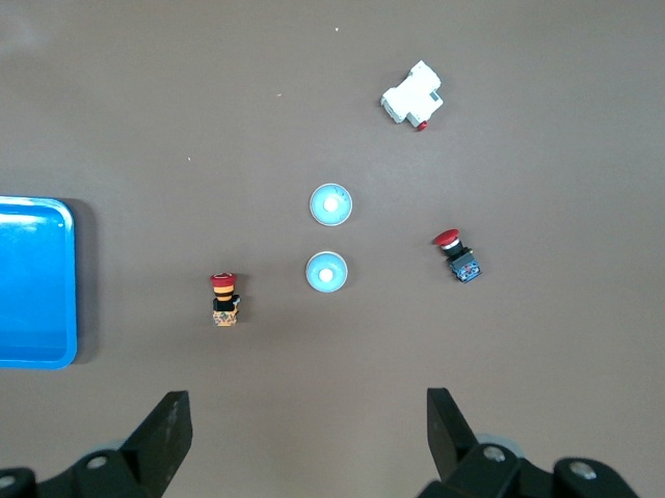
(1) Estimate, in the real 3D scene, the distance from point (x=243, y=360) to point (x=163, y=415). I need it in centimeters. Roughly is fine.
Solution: ~54 cm
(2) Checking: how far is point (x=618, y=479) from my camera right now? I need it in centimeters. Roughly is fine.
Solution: Roughly 9 cm from the viewpoint.
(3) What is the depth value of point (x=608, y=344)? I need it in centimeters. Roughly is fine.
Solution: It's about 64 cm away.
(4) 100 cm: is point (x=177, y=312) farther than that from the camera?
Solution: no
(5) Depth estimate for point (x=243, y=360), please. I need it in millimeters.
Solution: I'd estimate 648 mm.
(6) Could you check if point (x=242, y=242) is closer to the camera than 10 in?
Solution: no
